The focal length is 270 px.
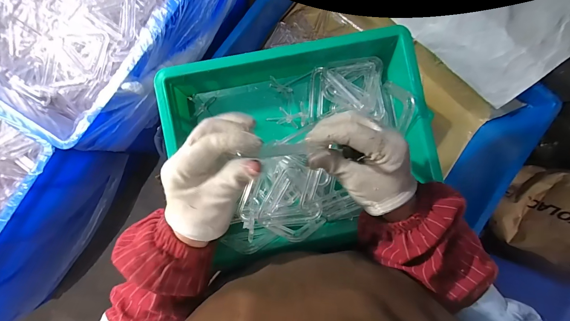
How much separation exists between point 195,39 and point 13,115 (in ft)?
1.130

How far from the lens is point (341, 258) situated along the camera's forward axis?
0.282m

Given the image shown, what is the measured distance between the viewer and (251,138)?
0.214 m

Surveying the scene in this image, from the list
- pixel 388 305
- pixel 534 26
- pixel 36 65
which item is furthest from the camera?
pixel 534 26

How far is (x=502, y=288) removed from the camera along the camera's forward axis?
858 mm

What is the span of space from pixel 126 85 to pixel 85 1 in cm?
21.1

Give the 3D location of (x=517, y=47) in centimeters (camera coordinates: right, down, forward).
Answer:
(61.7, -30.0, 71.4)

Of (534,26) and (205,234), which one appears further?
(534,26)

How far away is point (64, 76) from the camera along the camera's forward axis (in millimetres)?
566

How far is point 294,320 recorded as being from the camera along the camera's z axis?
0.193m

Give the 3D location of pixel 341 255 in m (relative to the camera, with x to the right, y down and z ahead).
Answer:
(0.060, 0.102, 0.288)

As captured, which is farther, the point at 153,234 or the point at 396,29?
the point at 396,29

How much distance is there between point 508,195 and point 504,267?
240 millimetres

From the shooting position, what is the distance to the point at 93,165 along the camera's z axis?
0.618 metres

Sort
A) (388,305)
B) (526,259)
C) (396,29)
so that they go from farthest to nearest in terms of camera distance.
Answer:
1. (526,259)
2. (396,29)
3. (388,305)

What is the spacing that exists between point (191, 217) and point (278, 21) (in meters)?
0.807

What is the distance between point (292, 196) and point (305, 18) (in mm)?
737

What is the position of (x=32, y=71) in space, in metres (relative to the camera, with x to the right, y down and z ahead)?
(-0.516, -0.182, 0.550)

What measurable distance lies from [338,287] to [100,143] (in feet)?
1.739

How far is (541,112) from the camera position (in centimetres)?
81.2

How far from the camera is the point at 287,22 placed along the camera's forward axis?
87.6 centimetres

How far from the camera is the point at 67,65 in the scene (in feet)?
1.849
